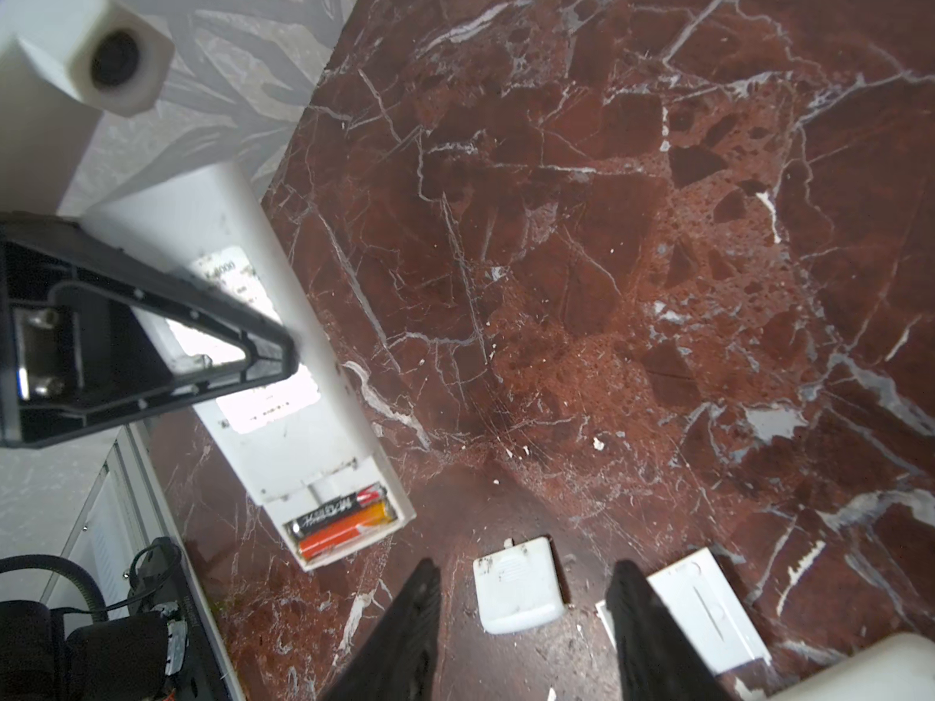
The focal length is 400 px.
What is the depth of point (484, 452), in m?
0.24
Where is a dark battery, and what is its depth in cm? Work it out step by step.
Pixel: (340, 507)
Opposite edges: (289, 533), (381, 486)
Size in pixels = sqrt((381 - 289)^2 + (533 - 486)^2) = 103 px
Actual size: about 4.3 cm
Depth = focal length * actual size / size in pixels = 400 * 4.3 / 103 = 16.7 cm
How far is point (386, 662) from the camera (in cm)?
6.4
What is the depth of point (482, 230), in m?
0.28
